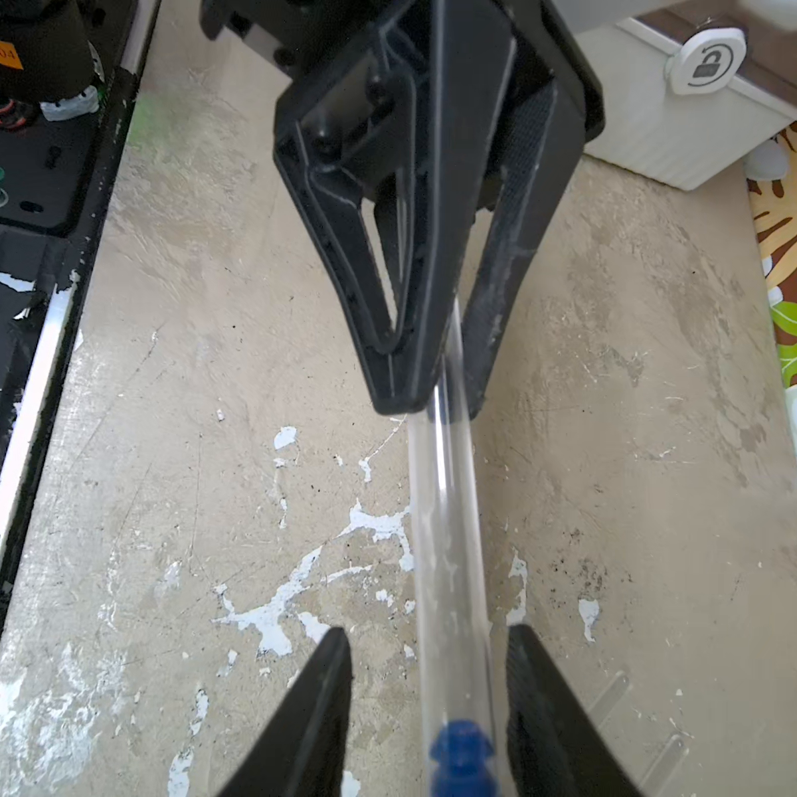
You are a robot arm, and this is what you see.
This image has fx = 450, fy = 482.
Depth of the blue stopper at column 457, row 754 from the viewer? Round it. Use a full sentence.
The camera sees the blue stopper at column 457, row 754 at a depth of 8 cm.

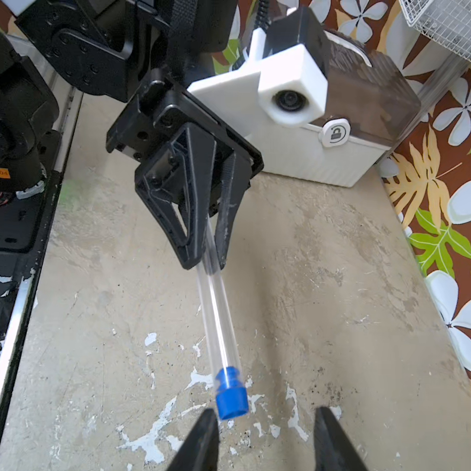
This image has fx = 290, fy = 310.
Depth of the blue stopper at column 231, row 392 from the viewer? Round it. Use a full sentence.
The camera sees the blue stopper at column 231, row 392 at a depth of 13 cm.

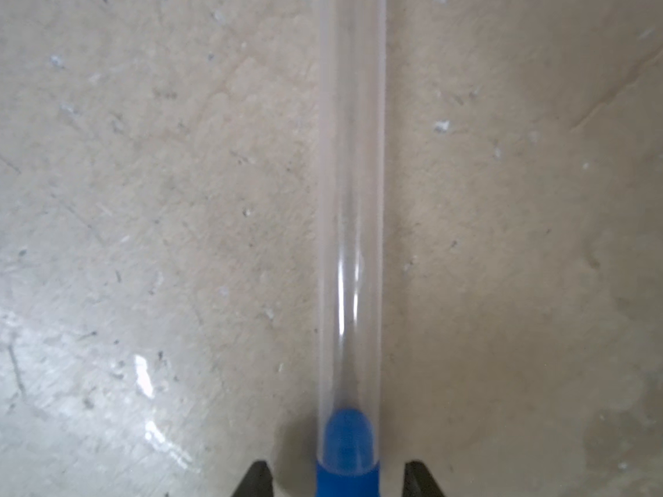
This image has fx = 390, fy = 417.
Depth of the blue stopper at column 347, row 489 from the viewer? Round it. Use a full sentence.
The camera sees the blue stopper at column 347, row 489 at a depth of 9 cm.

